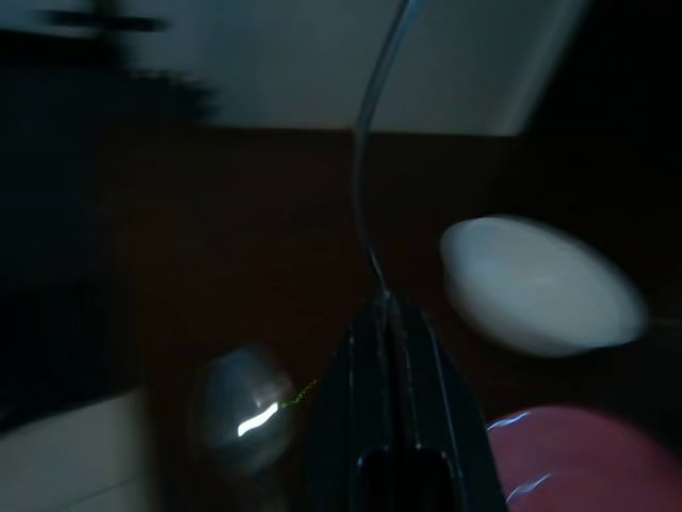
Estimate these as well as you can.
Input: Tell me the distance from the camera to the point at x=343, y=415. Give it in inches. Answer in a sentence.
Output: The camera sees the point at x=343, y=415 at a depth of 2.8 inches.
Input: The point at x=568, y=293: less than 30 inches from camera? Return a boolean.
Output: true
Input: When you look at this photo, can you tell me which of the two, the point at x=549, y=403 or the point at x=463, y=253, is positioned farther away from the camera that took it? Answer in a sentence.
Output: In terms of distance to the camera, between the point at x=549, y=403 and the point at x=463, y=253 the larger belongs to the point at x=463, y=253.
